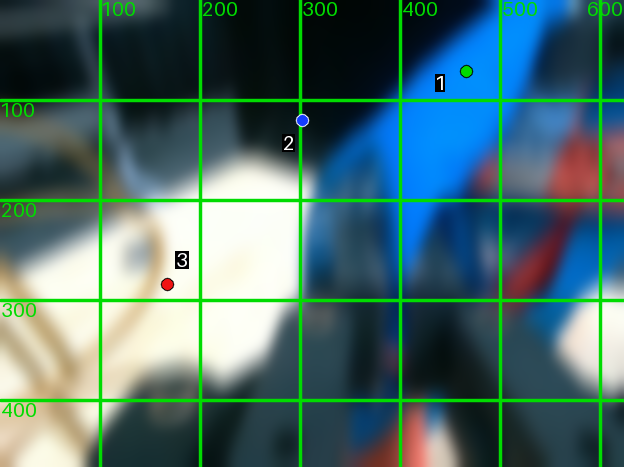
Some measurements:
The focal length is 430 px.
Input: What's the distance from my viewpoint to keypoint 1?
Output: Keypoint 1 sits about 0.4 ft away.
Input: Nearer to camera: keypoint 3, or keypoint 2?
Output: It's keypoint 3.
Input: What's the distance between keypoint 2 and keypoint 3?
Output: 4.6 ft
